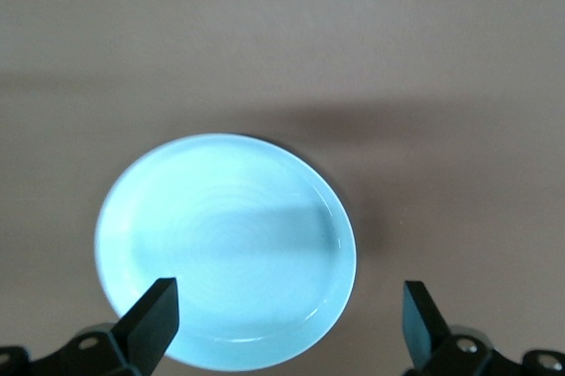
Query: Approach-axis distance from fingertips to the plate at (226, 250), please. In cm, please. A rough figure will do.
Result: ~13 cm
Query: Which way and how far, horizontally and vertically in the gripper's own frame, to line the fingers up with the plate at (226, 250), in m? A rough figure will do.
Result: left: 0.06 m, down: 0.03 m
